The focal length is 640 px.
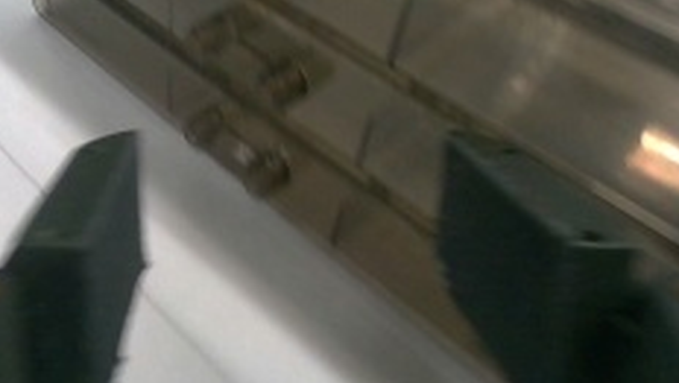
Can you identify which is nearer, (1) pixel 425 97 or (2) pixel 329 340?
(1) pixel 425 97

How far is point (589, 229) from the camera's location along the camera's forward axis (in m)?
0.08

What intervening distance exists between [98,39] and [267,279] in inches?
4.14

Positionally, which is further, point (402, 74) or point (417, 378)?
point (417, 378)

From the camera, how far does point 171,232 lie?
0.18 meters

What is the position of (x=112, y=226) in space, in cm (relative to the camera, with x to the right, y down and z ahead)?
(-2.9, 0.5, 7.7)

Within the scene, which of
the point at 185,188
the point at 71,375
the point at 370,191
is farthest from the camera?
the point at 185,188

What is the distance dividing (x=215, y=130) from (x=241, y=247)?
36mm

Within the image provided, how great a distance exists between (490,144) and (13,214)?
0.14m

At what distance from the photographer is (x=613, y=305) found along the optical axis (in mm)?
79

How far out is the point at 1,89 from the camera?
206 millimetres

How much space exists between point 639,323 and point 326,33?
0.295ft

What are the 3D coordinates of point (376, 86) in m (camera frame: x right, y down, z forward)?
(0.008, -0.024, 0.143)

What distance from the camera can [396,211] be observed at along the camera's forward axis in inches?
6.30

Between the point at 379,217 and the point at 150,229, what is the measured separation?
6.7cm

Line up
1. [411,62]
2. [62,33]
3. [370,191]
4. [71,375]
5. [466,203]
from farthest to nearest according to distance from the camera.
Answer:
[62,33] → [370,191] → [411,62] → [466,203] → [71,375]

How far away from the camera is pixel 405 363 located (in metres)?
0.17

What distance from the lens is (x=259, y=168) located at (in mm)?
183

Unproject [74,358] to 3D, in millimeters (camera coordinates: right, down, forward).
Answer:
(-30, 19, 70)

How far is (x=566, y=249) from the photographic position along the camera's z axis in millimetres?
76

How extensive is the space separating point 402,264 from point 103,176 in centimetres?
10.0

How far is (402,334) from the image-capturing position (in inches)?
6.98

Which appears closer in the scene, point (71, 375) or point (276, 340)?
point (71, 375)
